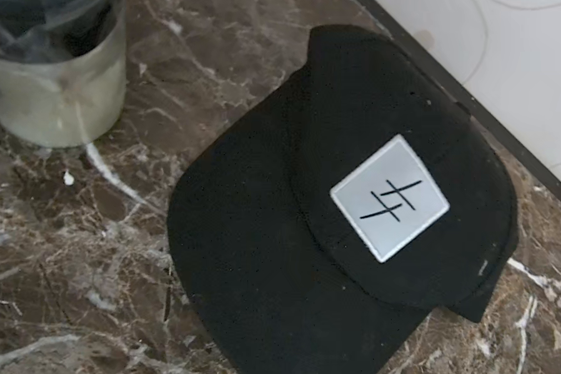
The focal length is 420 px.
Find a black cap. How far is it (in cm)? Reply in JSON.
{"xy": [343, 210], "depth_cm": 22.9}
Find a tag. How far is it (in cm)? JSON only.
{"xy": [390, 199], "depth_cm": 22.7}
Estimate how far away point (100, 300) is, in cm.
21.3
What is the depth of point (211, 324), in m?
0.21
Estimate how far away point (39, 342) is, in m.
0.20
